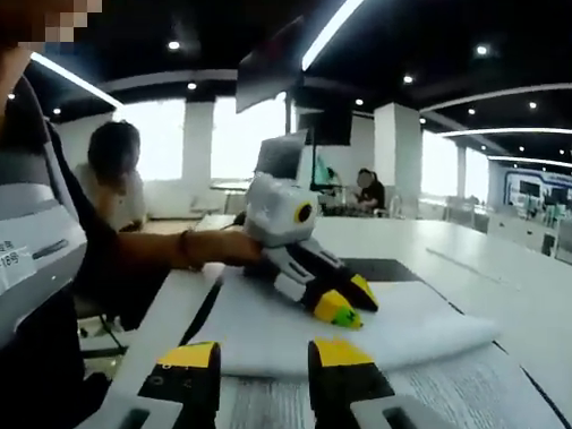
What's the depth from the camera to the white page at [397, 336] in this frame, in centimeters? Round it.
Roughly 20 cm from the viewpoint.

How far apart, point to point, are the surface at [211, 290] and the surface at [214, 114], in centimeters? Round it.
About 485 cm.

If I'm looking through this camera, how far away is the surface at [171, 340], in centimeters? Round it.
It's about 18 cm away.

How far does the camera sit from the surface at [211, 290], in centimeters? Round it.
The surface at [211, 290] sits about 29 cm away.

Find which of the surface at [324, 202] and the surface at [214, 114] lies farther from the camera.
The surface at [214, 114], I'd say.

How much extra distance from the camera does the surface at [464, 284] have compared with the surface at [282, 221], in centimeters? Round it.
Looks like 5 cm.

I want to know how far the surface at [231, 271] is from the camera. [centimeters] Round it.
35 cm from the camera.

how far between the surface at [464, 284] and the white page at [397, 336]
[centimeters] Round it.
~24 cm

